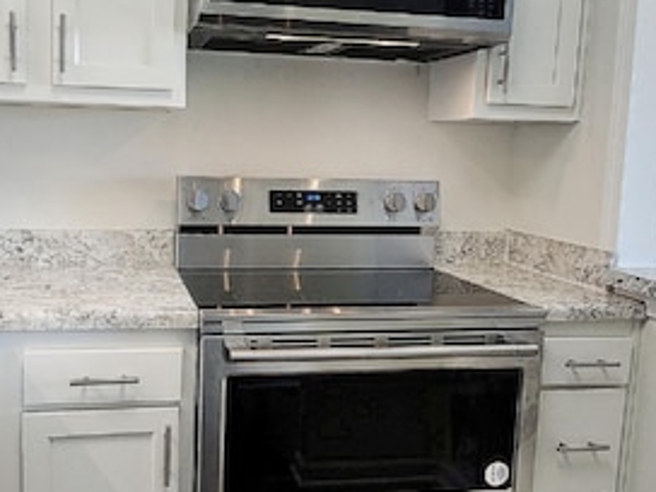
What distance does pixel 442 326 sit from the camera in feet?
6.36

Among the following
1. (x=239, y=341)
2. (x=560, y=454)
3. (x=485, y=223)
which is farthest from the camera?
(x=485, y=223)

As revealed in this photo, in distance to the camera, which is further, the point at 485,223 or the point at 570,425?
the point at 485,223

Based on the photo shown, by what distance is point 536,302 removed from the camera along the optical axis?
208 cm

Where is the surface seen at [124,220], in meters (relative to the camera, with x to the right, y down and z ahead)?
(-0.61, -0.07, 2.37)

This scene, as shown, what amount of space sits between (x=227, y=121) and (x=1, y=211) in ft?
2.33

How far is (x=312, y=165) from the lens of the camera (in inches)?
99.7

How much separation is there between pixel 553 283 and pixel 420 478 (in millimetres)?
735

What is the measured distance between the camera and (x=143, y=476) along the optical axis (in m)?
1.81

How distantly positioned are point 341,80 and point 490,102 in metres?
0.46

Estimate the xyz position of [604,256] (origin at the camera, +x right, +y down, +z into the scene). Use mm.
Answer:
(723, 33, 2265)

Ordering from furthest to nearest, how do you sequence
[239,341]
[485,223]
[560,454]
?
1. [485,223]
2. [560,454]
3. [239,341]

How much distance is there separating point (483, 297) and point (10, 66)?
4.32 feet

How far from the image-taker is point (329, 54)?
2.46 meters

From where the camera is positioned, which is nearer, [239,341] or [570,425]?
[239,341]

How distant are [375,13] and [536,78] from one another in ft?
1.90

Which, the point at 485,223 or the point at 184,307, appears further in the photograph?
the point at 485,223

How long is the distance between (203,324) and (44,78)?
76 cm

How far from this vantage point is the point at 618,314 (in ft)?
6.97

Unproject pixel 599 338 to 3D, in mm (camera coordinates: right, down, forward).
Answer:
(671, 237, 2132)

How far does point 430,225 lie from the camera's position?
257 cm

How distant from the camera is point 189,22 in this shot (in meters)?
2.07

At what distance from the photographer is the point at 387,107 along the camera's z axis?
259cm
